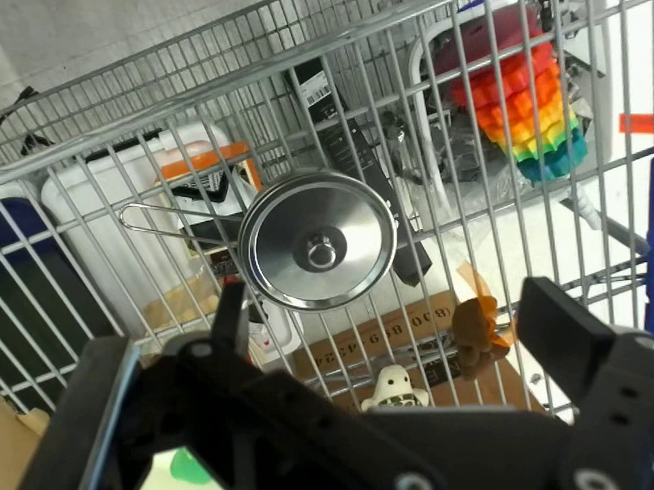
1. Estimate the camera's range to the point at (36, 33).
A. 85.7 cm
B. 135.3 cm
A
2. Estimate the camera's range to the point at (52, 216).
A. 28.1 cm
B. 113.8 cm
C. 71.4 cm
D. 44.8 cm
C
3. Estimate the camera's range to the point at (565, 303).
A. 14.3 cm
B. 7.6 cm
A
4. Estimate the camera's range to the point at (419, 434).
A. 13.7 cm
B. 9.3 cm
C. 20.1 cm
B
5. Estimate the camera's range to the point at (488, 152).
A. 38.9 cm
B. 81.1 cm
B
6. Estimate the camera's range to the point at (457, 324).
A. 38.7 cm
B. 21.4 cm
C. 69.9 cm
A
